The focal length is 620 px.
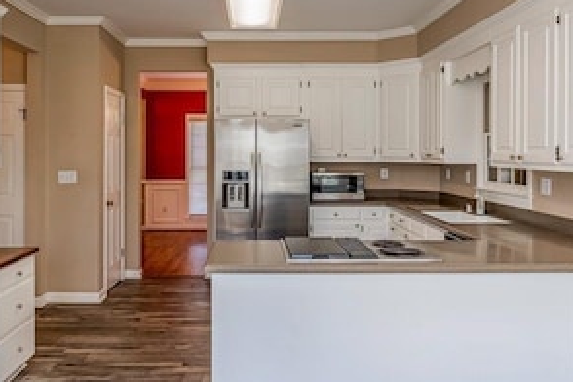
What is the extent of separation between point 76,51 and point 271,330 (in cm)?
389

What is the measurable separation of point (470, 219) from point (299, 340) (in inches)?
93.2

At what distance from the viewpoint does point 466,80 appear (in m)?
5.07

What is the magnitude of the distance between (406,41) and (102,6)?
291 centimetres

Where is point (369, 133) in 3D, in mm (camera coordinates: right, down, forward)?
(820, -584, 6208)

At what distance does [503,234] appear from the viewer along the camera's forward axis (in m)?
3.83

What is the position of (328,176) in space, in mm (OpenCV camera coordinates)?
(420, -159, 6355)

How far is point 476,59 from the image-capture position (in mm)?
4480

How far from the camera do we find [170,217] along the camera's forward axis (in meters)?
11.1

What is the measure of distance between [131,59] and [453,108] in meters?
3.51

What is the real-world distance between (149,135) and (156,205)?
126cm

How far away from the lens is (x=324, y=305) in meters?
2.90

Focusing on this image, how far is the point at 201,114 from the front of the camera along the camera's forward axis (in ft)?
36.2

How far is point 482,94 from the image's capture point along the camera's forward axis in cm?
512

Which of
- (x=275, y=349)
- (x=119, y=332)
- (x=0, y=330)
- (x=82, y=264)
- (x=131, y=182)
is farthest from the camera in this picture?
(x=131, y=182)

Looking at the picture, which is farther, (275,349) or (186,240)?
(186,240)

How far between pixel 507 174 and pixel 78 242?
12.6 ft

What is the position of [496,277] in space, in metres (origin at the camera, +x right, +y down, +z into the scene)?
(0.96, 0.39, 2.90)

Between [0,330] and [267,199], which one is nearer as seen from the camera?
[0,330]

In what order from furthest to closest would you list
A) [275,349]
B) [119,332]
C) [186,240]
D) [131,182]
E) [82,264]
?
[186,240], [131,182], [82,264], [119,332], [275,349]

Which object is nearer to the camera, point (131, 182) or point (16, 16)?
point (16, 16)

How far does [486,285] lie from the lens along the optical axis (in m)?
2.91

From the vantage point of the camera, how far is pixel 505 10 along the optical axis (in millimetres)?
3787
